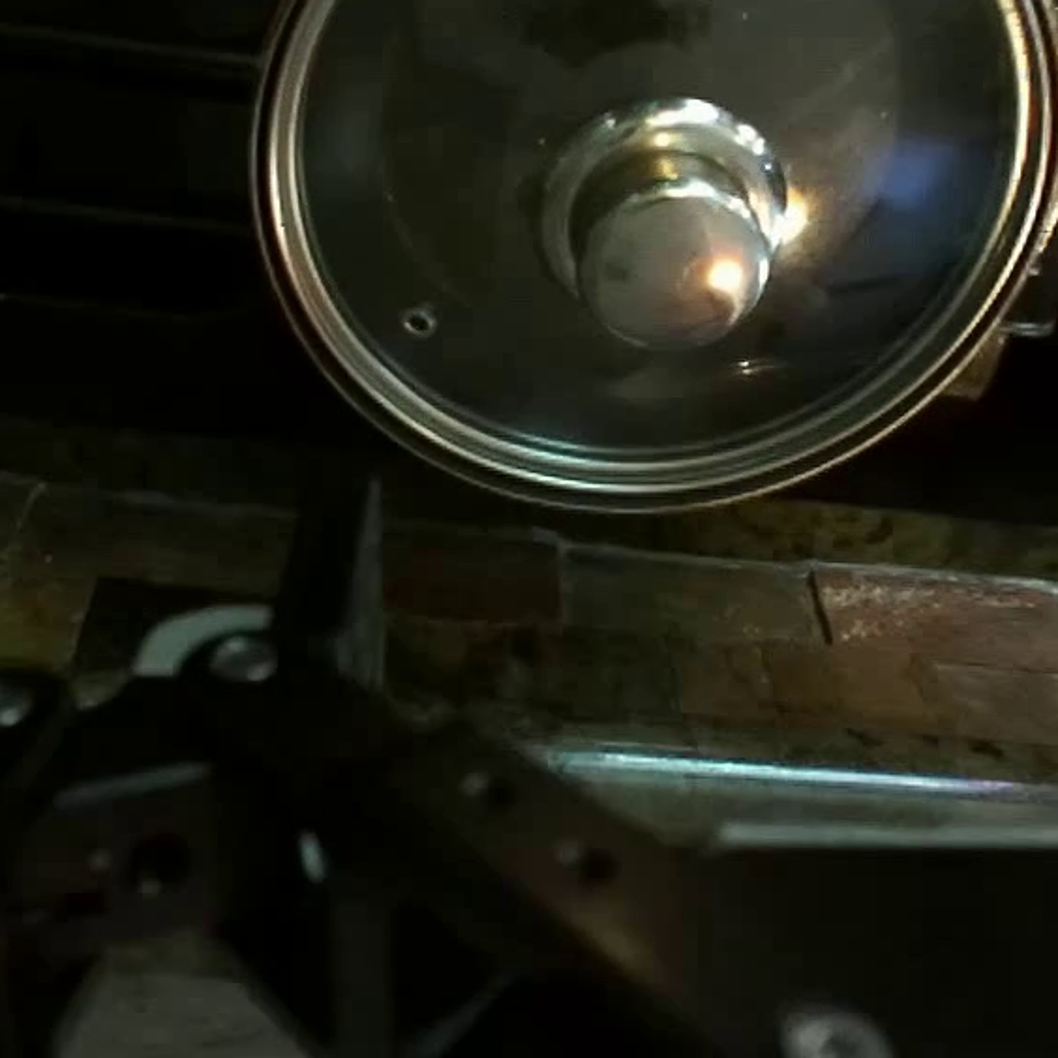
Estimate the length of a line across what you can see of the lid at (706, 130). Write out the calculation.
Real size ~ 18.8 cm
Opposite edges: (259, 130), (1051, 130)
Apparent size = 1051 - 259 = 792 px
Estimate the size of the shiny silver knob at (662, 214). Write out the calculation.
Real size ~ 5.8 cm
Opposite edges: (631, 341), (692, 99)
Apparent size = sqrt((692 - 631)**2 + (341 - 99)**2) = 250 px
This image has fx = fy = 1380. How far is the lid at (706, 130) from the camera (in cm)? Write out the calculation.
Depth = focal length * real size / apparent size = 1380 * 18.8 / 792 = 32.8 cm
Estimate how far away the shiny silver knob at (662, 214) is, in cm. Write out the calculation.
Depth = focal length * real size / apparent size = 1380 * 5.8 / 250 = 32.0 cm
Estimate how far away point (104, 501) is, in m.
0.501
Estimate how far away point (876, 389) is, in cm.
37.2
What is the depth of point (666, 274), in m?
0.305
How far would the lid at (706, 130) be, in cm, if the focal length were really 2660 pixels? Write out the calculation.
Depth = focal length * real size / apparent size = 2660 * 18.8 / 792 = 63.1 cm
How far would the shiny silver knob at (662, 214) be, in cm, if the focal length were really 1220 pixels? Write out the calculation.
Depth = focal length * real size / apparent size = 1220 * 5.8 / 250 = 28.3 cm
